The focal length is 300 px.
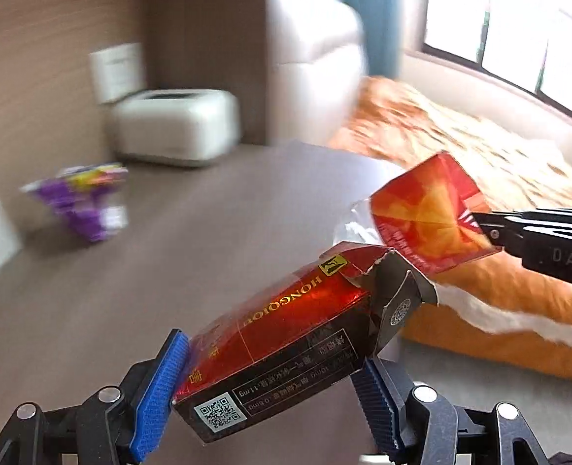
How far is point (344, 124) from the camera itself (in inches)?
46.22

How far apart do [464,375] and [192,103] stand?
49.12 inches

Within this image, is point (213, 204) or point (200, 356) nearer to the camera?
point (200, 356)

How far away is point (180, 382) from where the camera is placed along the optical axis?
0.086 m

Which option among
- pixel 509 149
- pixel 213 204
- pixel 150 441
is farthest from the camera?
pixel 509 149

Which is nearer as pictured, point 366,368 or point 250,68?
point 366,368

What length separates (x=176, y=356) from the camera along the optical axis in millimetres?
92

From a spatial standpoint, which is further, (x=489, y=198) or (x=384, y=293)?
(x=489, y=198)

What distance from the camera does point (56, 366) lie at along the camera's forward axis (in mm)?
177

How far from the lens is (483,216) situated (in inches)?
5.53

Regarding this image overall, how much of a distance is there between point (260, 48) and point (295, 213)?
0.244 m

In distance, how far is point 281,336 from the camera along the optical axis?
8.8 centimetres

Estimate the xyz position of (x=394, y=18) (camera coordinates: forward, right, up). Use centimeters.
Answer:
(171.2, 81.5, 157.6)

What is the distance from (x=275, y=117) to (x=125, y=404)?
1.455 ft

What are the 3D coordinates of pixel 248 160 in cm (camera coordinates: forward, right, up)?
(43.1, -5.4, 10.4)

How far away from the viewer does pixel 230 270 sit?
27.0 cm

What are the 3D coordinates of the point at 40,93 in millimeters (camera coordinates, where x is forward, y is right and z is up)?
(256, -298, 186)

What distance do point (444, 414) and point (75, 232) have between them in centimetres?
38.4

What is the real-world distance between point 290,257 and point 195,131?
21.3 centimetres

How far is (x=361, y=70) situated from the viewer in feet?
5.334

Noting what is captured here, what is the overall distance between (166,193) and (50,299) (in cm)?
19.5

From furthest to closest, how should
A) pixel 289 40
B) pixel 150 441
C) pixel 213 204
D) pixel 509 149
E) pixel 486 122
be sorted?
pixel 486 122 → pixel 509 149 → pixel 289 40 → pixel 213 204 → pixel 150 441

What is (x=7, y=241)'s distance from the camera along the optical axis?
0.833 ft
